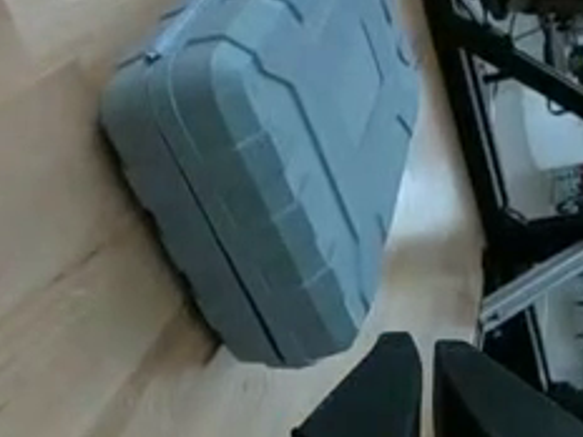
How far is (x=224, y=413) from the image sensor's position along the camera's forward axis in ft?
0.976

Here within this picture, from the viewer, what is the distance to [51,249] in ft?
0.752

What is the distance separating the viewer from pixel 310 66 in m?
0.288

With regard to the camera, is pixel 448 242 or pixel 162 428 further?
pixel 448 242

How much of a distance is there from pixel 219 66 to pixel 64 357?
0.093 meters

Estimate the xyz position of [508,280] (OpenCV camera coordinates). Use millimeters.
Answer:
(210, 59, 771)

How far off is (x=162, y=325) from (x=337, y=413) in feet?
0.645

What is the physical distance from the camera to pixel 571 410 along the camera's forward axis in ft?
2.848

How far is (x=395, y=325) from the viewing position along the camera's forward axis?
487 mm

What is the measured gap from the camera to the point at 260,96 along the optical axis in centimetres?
24.9

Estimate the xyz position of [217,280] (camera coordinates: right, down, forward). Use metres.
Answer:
(-0.024, 0.021, 0.277)

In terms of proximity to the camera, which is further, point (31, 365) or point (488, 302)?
point (488, 302)

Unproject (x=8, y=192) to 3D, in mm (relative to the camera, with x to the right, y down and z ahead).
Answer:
(-74, -7, 219)

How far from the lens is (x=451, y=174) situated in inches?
26.84

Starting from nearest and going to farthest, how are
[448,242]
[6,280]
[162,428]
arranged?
[6,280], [162,428], [448,242]

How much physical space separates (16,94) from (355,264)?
13.2 centimetres

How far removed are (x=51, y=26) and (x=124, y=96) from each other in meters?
0.029

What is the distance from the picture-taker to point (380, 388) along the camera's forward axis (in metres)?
0.087

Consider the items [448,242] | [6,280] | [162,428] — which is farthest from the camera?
[448,242]

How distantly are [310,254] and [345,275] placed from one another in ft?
0.075

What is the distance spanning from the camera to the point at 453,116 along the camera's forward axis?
2.383 feet

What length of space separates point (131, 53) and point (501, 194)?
543mm

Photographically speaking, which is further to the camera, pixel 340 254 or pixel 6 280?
pixel 340 254
